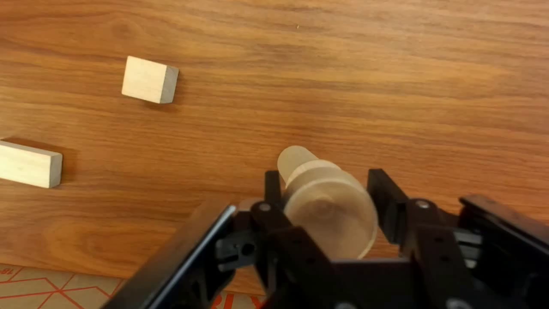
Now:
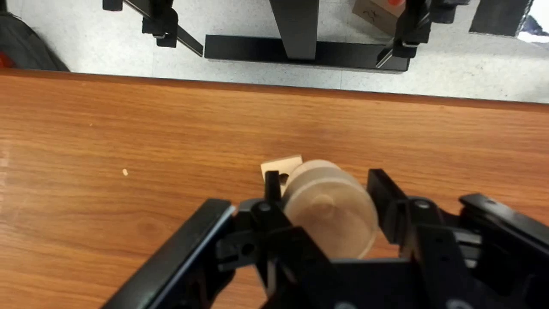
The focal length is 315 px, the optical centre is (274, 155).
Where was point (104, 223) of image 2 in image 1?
[79, 28]
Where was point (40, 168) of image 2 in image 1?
out of view
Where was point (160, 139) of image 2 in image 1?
out of view
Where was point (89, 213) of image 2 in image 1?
[62, 18]
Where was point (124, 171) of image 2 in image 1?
out of view
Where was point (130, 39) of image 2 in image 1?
out of view
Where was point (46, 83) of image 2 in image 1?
out of view
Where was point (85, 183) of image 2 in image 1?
out of view
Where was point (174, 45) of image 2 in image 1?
out of view
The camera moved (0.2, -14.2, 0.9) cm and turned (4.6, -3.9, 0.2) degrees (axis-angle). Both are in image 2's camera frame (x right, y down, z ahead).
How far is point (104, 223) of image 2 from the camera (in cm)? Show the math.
In image 1: (79, 28)
Lens distortion: small
Without the rotation = (79, 28) rotated by (-4.6, 3.9, -0.2) degrees = (112, 61)
Disparity in y = 61 − 223 = -162 px
Pixels from centre = 61 − 155 = -94 px
Depth = (focal length × move down − pixels from centre × move ahead) ÷ disparity = (315 × (-14.2) − (-94) × 0.9) ÷ (-162) = (-4473 − (-84.6)) ÷ (-162) = -4388.4 ÷ (-162) = 27.1 cm
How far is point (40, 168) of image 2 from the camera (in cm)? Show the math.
In image 1: out of view, so can't triangulate
Depth by eye ≈ 27.6 cm
